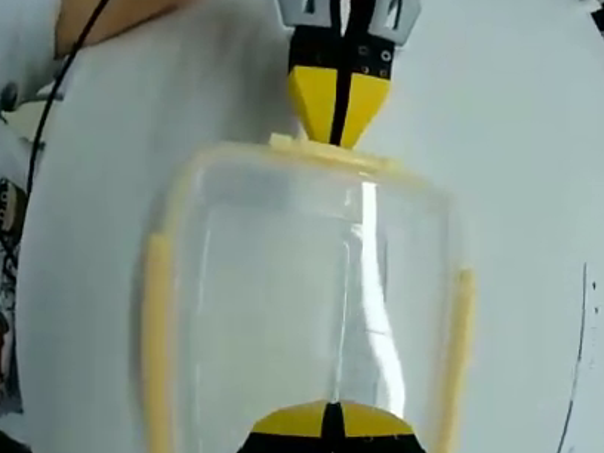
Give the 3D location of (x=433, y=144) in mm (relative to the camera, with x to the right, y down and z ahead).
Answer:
(109, -73, 244)

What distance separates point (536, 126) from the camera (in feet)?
0.956

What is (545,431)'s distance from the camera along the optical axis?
218mm

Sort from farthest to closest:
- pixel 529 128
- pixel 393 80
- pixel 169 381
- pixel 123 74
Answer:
pixel 529 128, pixel 393 80, pixel 123 74, pixel 169 381

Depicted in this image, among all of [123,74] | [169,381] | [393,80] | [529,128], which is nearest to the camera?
[169,381]

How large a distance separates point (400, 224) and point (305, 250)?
74 millimetres

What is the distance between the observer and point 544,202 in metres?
0.268

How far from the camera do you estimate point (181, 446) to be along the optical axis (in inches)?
6.36

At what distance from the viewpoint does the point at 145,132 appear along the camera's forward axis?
0.200 metres

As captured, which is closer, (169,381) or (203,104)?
(169,381)

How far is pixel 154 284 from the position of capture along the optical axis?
18.0 cm

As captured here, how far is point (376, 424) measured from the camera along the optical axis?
3.14 inches

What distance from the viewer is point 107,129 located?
0.194 meters

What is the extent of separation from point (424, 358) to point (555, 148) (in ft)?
1.059

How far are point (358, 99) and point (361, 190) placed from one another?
89 millimetres

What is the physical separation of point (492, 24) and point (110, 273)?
0.534m

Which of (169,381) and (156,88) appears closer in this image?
(169,381)

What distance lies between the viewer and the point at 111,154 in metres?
0.192

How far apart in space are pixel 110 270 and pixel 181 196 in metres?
0.069

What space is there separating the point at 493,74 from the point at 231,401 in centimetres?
42.0

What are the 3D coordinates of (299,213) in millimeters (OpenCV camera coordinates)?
(-1, -8, 209)

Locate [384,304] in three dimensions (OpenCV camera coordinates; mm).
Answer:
(57, 54, 209)

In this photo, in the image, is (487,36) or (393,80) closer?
(393,80)
